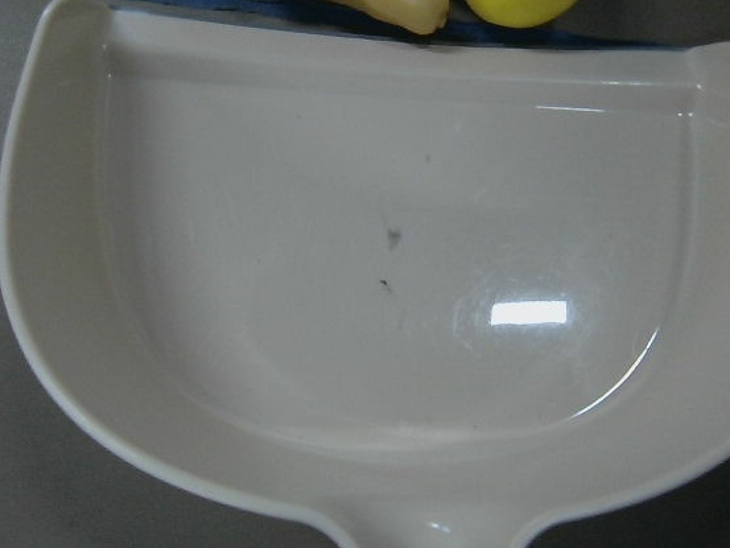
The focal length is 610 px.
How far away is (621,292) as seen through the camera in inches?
8.60

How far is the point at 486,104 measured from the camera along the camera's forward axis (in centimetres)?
23.0

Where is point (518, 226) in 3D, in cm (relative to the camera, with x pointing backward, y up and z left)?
(-22.2, 1.7, -5.6)

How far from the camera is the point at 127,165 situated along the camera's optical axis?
22.5cm

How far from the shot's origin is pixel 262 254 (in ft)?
0.720

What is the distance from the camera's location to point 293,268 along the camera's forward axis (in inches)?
8.60

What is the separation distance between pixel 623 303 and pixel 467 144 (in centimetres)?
8.0

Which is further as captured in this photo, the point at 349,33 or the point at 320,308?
the point at 349,33

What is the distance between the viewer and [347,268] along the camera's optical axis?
0.219m

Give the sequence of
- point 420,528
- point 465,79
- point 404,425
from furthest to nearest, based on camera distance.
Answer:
1. point 465,79
2. point 404,425
3. point 420,528

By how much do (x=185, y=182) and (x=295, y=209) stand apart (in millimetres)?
41

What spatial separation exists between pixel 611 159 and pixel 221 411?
0.167 m

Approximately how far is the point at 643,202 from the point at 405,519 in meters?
0.146

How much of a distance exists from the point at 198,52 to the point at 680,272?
0.193 m

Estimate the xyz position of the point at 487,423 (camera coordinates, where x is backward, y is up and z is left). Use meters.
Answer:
(-0.208, -0.051, -0.042)

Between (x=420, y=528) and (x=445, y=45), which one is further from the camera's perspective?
(x=445, y=45)

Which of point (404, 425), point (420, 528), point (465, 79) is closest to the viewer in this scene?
point (420, 528)

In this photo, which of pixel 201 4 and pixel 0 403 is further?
pixel 201 4

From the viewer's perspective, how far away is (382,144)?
0.227 meters

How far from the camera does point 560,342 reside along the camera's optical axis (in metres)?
0.215

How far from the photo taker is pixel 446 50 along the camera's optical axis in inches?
9.15

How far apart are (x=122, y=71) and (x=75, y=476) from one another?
146 millimetres

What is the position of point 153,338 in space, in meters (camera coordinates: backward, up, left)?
(-0.212, -0.022, 0.073)
